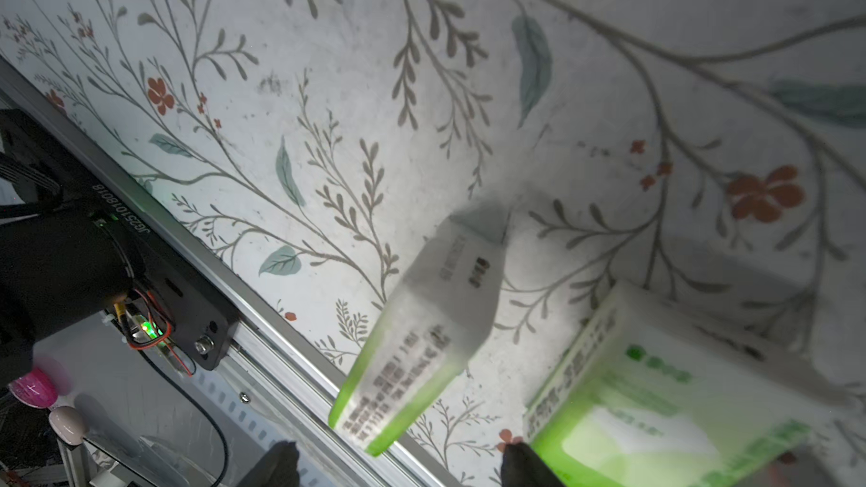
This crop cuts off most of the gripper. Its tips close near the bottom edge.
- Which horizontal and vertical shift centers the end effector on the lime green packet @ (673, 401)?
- 0.075 metres right; 0.018 metres up
